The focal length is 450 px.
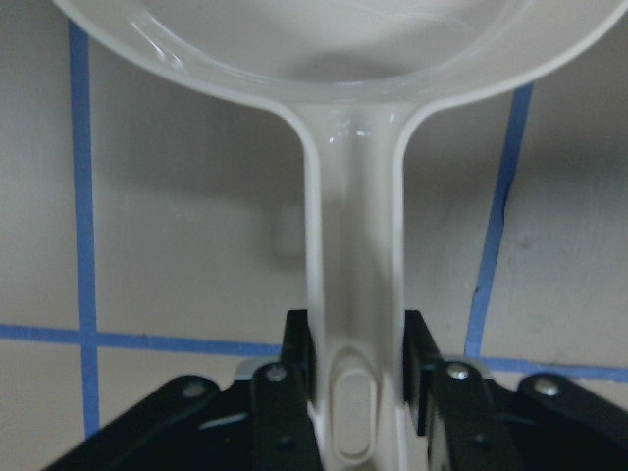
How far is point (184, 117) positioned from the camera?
0.253m

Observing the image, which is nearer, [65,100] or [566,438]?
[566,438]

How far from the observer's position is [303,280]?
0.907 feet

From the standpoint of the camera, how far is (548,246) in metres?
0.277

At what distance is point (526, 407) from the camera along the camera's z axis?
10.0 cm

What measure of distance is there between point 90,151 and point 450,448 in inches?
9.69

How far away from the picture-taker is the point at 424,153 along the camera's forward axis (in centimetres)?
26.3

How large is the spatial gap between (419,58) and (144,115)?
152 millimetres

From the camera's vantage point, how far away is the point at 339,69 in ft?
0.642

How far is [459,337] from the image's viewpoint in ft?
0.939

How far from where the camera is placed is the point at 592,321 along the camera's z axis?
28.7 centimetres

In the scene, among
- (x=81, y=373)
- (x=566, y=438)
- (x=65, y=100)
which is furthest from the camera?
(x=81, y=373)

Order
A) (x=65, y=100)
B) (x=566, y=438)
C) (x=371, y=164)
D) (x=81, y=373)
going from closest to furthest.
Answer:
(x=566, y=438) → (x=371, y=164) → (x=65, y=100) → (x=81, y=373)

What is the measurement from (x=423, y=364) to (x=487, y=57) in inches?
4.75

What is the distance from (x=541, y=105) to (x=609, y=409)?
0.690 ft

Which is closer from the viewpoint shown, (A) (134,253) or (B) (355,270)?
(B) (355,270)

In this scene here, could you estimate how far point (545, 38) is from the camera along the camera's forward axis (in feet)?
0.513

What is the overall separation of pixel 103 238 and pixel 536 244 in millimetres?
259

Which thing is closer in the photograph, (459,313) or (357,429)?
(357,429)

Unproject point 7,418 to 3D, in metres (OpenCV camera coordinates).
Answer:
(-0.198, 0.117, 0.287)

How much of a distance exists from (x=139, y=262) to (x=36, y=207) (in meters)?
0.065

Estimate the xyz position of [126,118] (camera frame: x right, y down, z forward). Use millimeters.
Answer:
(-107, -65, 252)

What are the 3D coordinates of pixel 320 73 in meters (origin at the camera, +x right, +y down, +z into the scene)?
(0.001, -0.069, 0.195)
